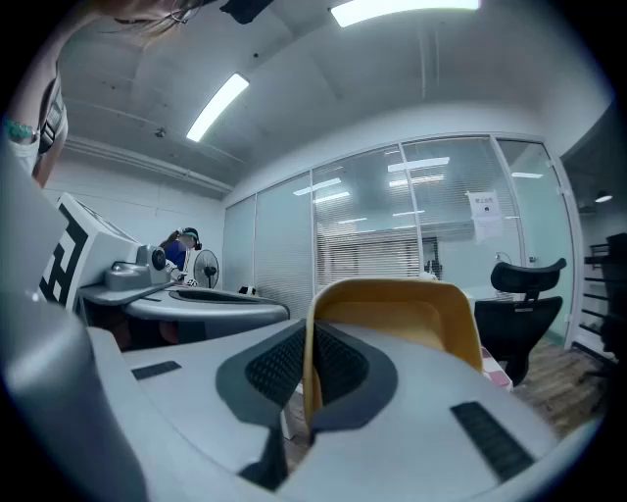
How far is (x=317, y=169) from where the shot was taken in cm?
172.1

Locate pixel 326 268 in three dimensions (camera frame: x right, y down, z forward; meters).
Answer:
(0.133, 0.215, 1.565)

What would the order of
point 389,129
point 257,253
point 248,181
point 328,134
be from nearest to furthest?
point 389,129, point 328,134, point 257,253, point 248,181

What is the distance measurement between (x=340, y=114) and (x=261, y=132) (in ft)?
4.809

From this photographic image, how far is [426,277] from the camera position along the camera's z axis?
850 millimetres

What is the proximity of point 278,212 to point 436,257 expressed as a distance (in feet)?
6.195

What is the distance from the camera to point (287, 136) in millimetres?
2055

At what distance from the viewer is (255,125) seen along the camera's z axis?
6.651ft

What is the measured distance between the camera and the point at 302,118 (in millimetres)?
1913

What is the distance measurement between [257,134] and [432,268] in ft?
10.658

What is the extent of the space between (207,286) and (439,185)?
11.842 feet

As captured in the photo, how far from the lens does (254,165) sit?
2433mm

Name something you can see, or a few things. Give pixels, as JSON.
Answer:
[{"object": "container", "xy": [392, 307]}]

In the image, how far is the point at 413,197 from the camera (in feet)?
3.796

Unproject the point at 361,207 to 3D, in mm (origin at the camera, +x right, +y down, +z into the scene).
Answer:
(470, -411, 1422)

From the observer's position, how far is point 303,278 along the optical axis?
1691 millimetres

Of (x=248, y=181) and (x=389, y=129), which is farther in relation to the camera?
(x=248, y=181)
